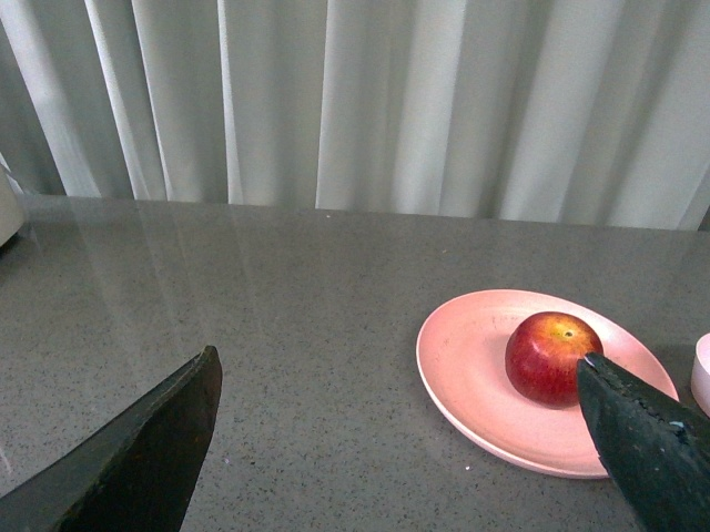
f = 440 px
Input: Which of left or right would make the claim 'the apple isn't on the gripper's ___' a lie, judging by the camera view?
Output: Right.
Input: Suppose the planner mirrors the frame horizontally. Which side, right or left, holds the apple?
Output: Left.
